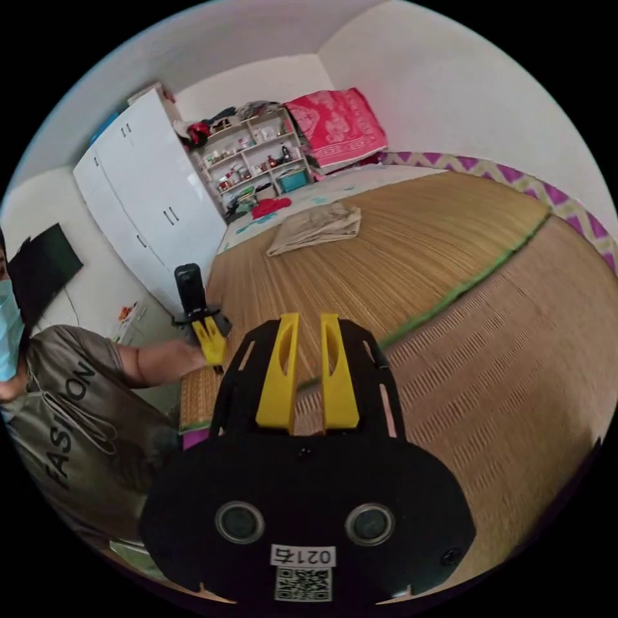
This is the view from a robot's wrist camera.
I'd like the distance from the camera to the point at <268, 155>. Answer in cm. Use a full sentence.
The distance between the lens and the point at <268, 155> is 193 centimetres.
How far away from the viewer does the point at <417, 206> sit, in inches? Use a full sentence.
Measured from the camera, the point at <417, 206> is 30 inches away.
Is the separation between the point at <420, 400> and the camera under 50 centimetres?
Yes
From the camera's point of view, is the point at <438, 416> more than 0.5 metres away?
No
